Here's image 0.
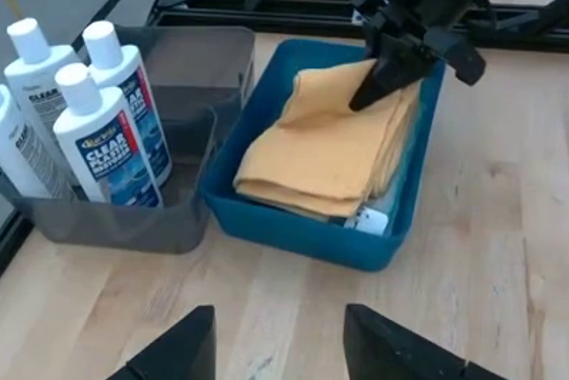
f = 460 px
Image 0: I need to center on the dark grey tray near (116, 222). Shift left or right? left
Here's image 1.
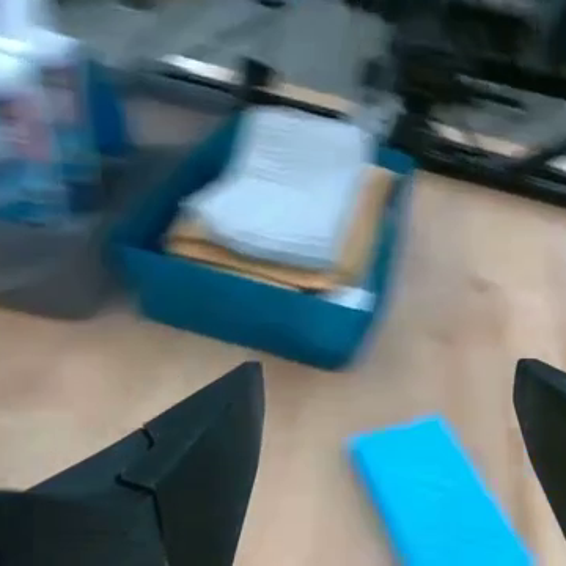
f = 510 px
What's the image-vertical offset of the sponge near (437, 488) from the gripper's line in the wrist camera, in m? 0.150 down
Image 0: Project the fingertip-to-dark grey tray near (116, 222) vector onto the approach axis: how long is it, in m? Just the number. 0.310
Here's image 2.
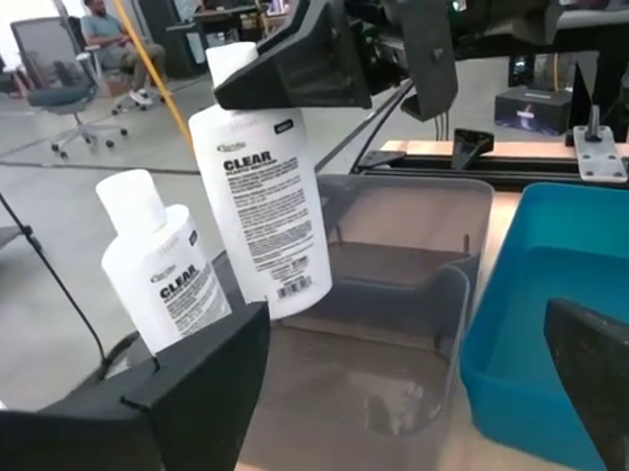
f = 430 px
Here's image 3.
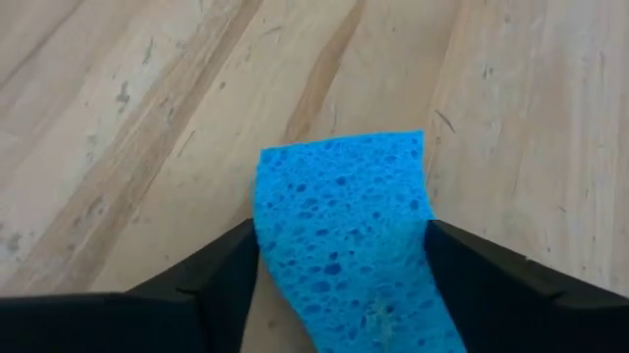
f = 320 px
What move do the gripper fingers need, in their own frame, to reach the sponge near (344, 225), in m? 0.002 to the left; 0.007 up; 0.008 back
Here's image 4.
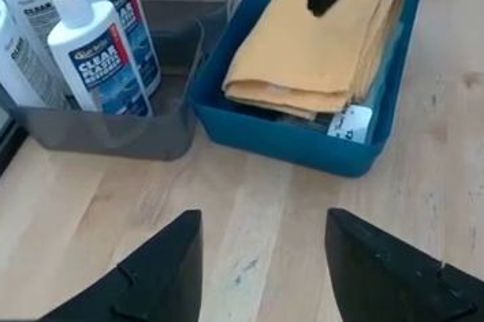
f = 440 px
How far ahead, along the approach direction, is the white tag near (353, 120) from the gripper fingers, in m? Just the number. 0.301
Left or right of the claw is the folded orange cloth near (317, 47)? right
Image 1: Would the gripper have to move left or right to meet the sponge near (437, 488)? right
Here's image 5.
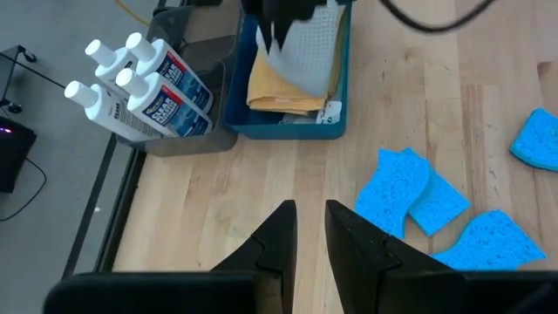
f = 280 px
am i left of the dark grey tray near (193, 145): No.
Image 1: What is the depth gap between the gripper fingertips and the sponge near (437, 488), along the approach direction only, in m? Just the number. 0.136
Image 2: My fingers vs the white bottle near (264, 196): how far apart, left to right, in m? 0.076 to the left
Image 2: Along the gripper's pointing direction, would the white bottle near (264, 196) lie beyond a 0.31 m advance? No.
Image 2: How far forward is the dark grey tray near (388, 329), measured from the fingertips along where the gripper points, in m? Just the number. 0.206
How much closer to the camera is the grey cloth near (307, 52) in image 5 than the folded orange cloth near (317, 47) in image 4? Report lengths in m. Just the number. 0.064
